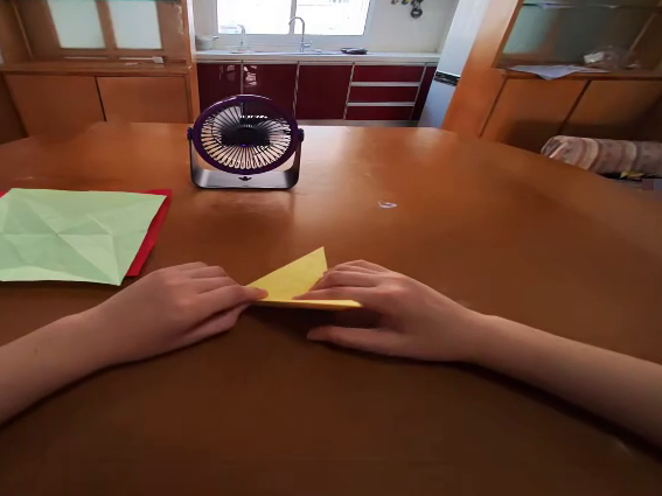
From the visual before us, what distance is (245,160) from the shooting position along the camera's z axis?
0.50 m

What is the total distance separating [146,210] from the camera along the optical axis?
430 millimetres

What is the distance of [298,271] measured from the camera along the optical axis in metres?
0.39

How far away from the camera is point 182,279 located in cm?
26.6

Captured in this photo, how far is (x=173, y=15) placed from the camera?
1.30m

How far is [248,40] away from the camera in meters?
2.83

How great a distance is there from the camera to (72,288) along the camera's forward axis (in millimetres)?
329

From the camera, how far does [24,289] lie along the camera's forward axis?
1.048ft

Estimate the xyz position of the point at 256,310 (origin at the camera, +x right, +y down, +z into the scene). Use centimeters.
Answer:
(-6.7, 7.2, 34.7)

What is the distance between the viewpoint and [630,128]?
2252mm

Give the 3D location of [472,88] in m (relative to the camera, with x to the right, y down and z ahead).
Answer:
(0.720, -1.080, 1.891)
